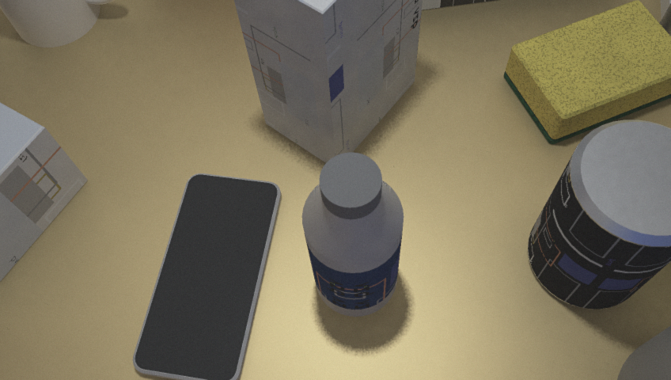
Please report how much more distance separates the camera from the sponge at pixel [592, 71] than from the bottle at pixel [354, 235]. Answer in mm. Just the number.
130
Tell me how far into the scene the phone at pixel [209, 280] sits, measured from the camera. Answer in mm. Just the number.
417
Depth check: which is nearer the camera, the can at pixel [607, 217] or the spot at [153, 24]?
can at pixel [607, 217]
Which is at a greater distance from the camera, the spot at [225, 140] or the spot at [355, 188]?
spot at [225, 140]
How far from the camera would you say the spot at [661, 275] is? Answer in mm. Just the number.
413
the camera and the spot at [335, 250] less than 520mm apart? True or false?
True.
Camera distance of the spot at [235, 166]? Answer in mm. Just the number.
466
